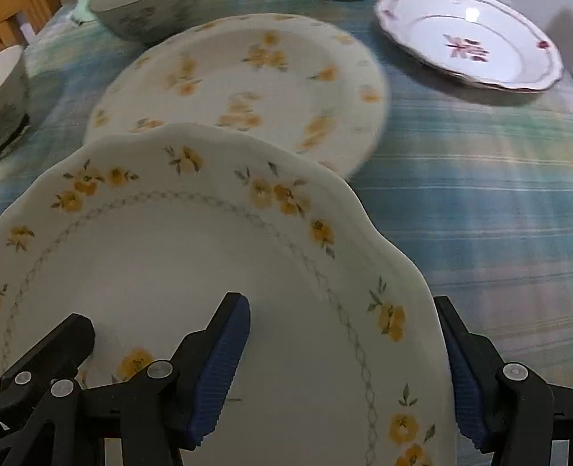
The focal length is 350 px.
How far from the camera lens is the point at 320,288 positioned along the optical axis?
0.116 meters

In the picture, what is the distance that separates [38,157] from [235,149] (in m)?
0.246

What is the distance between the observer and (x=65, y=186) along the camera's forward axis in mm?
135

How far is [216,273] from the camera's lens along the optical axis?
131mm

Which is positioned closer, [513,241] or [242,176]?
[242,176]

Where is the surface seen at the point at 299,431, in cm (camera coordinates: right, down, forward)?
(0.2, 6.8, 10.6)

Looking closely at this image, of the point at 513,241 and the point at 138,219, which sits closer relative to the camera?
the point at 138,219

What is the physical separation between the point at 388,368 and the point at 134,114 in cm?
22.9

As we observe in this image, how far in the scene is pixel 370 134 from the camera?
181mm

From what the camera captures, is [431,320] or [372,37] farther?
[372,37]

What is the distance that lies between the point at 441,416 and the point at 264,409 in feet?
0.200

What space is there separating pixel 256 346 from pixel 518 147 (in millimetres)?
222

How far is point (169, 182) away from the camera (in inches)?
5.42

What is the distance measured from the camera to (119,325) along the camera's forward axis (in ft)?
0.434

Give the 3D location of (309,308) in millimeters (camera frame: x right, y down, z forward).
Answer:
(7, 26, 116)

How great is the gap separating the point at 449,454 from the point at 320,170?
95mm

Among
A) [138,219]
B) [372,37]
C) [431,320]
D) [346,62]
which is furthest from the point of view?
[372,37]

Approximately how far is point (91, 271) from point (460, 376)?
0.480ft

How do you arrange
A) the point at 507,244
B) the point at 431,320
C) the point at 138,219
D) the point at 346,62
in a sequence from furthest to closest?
1. the point at 346,62
2. the point at 507,244
3. the point at 138,219
4. the point at 431,320

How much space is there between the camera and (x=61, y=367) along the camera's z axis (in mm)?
98

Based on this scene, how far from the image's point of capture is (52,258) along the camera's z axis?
0.452ft

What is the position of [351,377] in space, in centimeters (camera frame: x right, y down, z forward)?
(2.0, 4.6, 10.4)

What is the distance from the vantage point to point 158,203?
0.140 m
